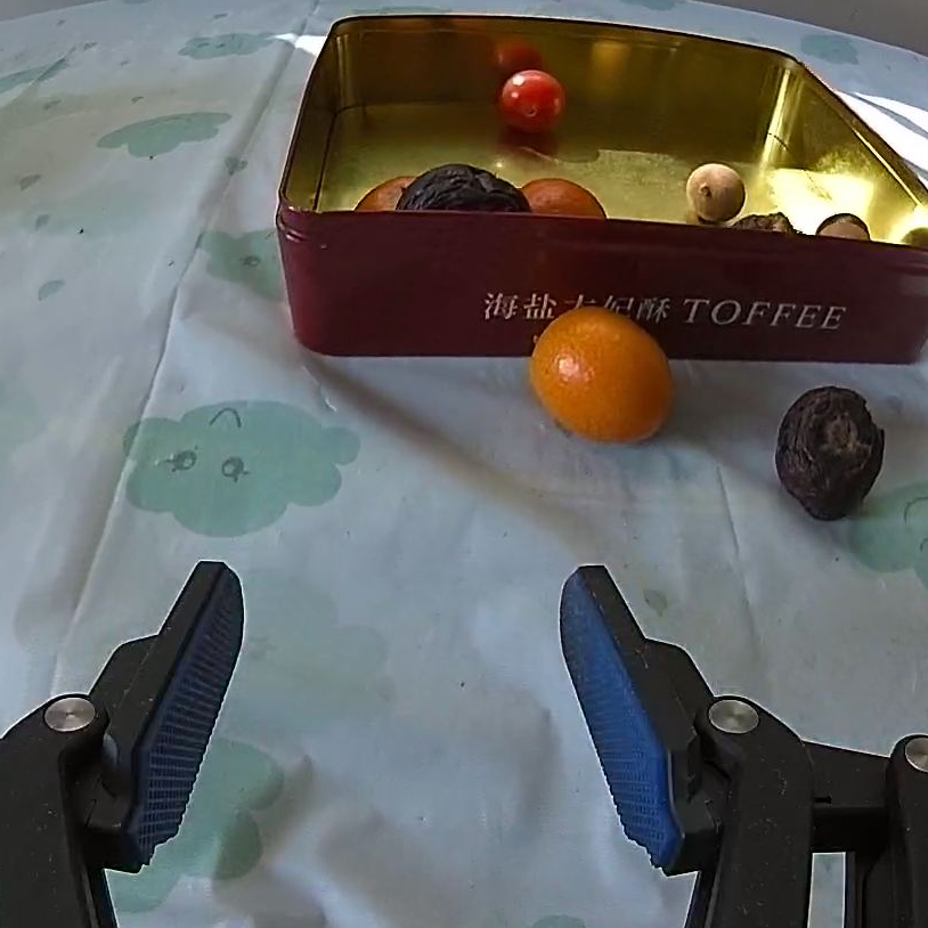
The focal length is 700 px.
<question>Shove the orange @ (600, 376) toward the dark wrinkled fruit @ (828, 453): does it go left or right in this picture?</question>
<answer>right</answer>
<question>Measuring distance in pixels from the image's bottom edge, which of the dark wrinkled fruit @ (828, 453) or the red tomato @ (530, 104) is closer?</question>
<answer>the dark wrinkled fruit</answer>
<question>Dragging the mouse pointer from the red tomato @ (530, 104) to the dark wrinkled fruit @ (828, 453) in this image, which way would it move, right or left?</question>
<answer>right</answer>
<question>To touch the red tomato @ (530, 104), would the camera have to travel farther than the dark wrinkled fruit @ (828, 453) is from it?</question>
<answer>yes</answer>
